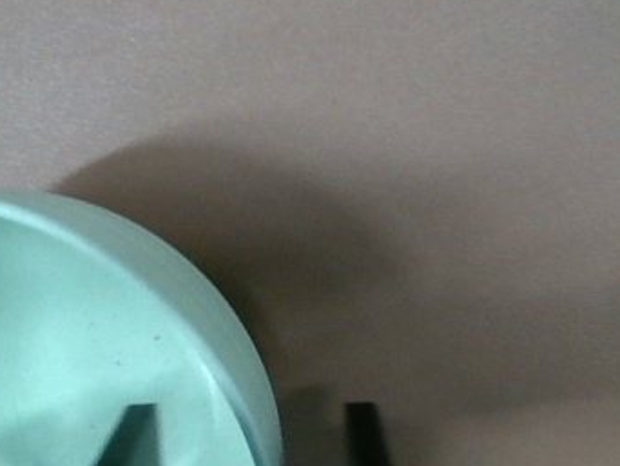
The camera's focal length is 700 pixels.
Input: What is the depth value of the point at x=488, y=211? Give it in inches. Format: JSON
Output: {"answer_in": 6.8}
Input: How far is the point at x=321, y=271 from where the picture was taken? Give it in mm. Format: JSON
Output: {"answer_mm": 186}
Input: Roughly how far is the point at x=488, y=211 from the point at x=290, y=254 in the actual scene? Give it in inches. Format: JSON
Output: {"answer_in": 2.0}
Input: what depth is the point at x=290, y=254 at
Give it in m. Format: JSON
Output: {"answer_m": 0.187}
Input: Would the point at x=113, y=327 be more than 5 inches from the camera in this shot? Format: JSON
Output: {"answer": true}
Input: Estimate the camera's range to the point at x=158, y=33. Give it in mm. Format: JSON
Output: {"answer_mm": 177}
